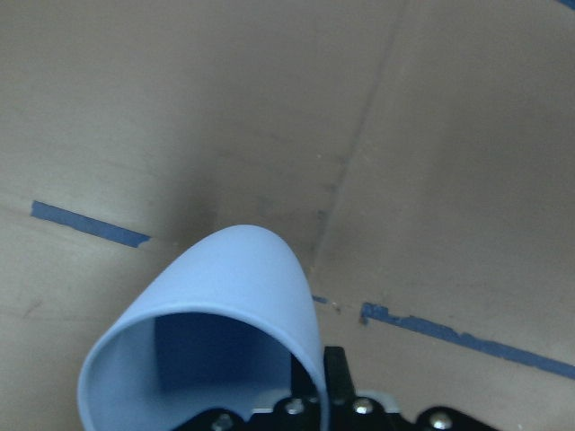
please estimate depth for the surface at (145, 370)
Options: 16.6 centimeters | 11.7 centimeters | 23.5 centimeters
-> 16.6 centimeters
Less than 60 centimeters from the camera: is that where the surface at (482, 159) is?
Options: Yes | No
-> Yes
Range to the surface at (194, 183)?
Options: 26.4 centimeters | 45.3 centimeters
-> 26.4 centimeters
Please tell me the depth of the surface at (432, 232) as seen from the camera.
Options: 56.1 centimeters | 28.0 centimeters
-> 28.0 centimeters
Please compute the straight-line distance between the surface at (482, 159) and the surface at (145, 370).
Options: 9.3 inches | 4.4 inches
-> 9.3 inches
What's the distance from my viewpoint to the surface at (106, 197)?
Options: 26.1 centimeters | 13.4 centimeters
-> 26.1 centimeters
